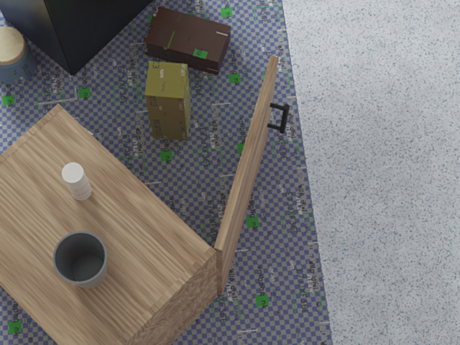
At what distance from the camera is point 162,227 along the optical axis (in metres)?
1.346

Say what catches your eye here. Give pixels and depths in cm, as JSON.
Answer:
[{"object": "cup", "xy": [81, 259], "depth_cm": 132.4}]

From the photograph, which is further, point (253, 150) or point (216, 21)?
point (216, 21)

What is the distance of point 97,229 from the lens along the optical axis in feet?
4.408

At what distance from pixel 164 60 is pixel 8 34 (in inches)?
12.75

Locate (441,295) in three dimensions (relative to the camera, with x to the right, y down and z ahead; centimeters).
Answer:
(58.1, 33.8, 238.4)

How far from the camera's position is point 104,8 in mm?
1733

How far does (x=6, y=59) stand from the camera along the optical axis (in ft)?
5.657

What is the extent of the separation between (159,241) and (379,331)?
1.180m

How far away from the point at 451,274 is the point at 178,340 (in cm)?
103.7

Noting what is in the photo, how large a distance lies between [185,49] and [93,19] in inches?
7.76

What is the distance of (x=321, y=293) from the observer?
5.517ft

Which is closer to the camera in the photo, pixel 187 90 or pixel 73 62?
pixel 187 90

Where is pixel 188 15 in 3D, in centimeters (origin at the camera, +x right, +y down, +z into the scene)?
(-8.6, -32.7, 180.7)

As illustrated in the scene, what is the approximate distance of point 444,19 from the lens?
2.664 meters

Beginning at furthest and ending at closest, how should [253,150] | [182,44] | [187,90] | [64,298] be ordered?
[182,44], [187,90], [253,150], [64,298]

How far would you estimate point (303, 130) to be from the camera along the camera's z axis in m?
2.540

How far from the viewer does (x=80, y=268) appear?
1319 mm
